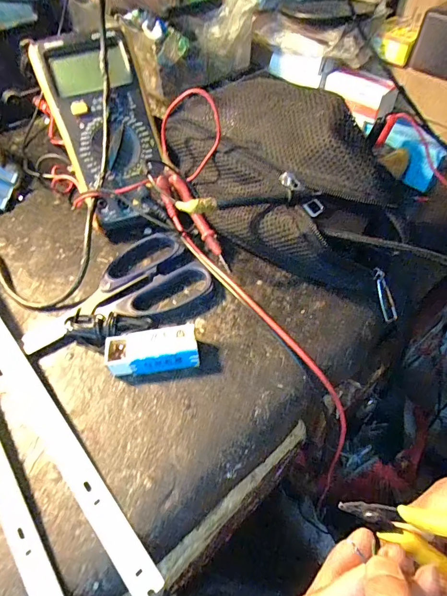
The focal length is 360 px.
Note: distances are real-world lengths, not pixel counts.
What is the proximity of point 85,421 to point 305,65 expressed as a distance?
0.427 m

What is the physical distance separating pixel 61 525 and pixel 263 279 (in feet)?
0.698

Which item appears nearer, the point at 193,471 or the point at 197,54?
the point at 193,471

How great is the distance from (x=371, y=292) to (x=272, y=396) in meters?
0.119

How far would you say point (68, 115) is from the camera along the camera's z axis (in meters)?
0.309

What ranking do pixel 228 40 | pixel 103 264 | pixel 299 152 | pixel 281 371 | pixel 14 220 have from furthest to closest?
pixel 228 40
pixel 14 220
pixel 103 264
pixel 299 152
pixel 281 371

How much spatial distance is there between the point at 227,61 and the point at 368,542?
0.468 meters

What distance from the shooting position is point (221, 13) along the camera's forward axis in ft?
1.282

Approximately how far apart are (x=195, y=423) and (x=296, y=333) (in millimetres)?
98

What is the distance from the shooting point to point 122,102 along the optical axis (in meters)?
0.317

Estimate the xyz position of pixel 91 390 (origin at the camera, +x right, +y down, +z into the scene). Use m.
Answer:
(-0.089, 0.063, 0.243)

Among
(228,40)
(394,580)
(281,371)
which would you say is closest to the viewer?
(394,580)

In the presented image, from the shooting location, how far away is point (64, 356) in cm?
25.9

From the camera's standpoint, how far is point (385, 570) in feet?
0.610

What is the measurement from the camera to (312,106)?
0.895 ft

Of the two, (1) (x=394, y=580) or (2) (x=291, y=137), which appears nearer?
(1) (x=394, y=580)

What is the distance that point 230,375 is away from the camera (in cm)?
24.6

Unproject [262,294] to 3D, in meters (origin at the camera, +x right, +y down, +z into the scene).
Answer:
(0.031, -0.003, 0.290)

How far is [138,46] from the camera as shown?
0.365 m

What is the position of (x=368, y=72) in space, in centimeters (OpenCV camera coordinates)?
(15.6, -24.2, 38.6)

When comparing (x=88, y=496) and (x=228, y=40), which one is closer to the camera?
(x=88, y=496)

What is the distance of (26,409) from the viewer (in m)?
0.229

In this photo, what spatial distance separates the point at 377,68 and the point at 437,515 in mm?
414
